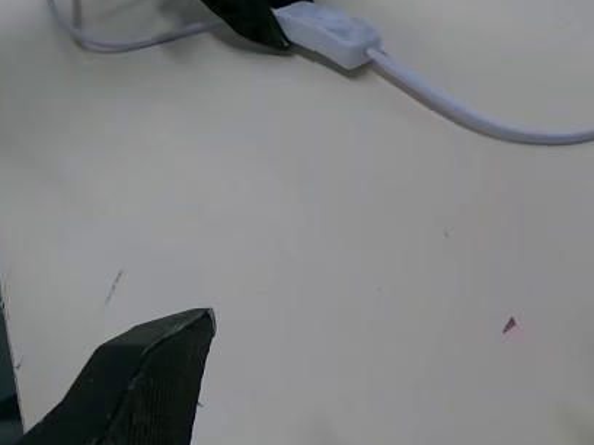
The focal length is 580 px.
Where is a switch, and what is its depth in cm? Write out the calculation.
Pixel: (328, 29)
Edge pixels: (316, 53), (337, 10)
Apparent span = sqrt((337 - 316)^2 + (53 - 10)^2) = 48 px
True span: about 2.6 cm
Depth = focal length * true span / apparent span = 580 * 2.6 / 48 = 31.4 cm
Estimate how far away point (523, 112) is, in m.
0.268
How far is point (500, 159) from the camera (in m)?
0.252
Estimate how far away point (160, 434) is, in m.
0.076
